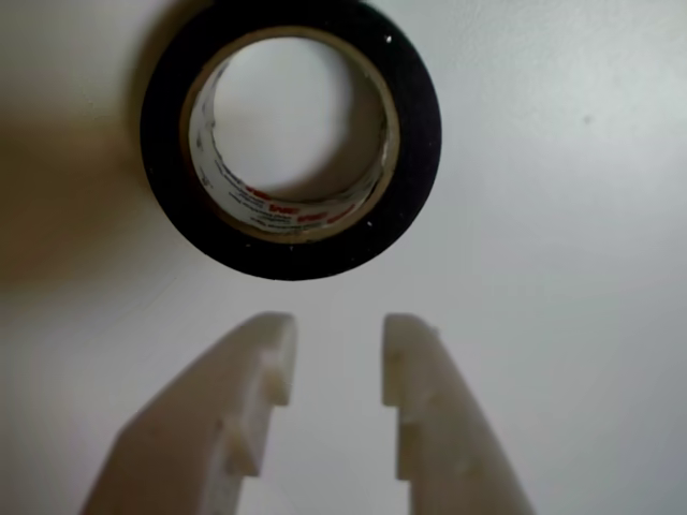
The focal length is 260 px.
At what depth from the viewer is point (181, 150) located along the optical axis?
0.10m

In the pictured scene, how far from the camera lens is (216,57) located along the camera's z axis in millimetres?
93

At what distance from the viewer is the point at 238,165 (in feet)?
0.38

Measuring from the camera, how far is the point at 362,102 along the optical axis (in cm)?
10.9

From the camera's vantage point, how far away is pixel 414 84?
9.5 centimetres

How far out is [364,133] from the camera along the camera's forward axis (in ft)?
0.37

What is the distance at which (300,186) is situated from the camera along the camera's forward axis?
12.1 cm

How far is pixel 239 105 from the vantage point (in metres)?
0.11

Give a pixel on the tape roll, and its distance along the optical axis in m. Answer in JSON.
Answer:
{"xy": [162, 117], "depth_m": 0.098}
